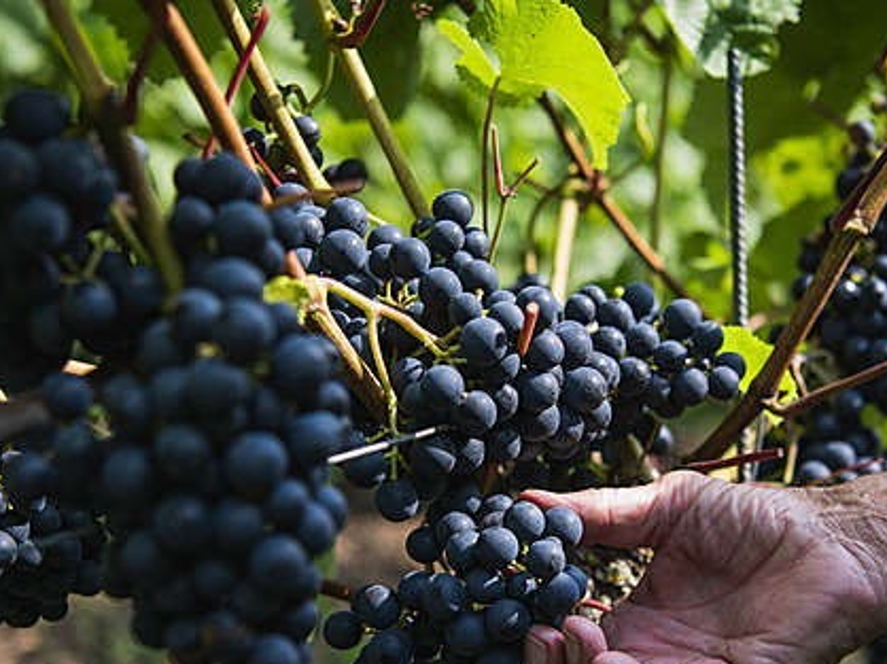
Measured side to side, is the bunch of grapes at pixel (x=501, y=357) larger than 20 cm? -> nope
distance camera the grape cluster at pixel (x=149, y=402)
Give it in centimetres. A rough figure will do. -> 42
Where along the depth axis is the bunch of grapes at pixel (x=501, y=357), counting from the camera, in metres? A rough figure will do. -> 0.54
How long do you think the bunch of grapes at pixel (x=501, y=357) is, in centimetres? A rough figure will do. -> 17
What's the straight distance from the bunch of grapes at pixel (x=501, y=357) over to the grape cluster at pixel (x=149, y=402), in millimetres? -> 157
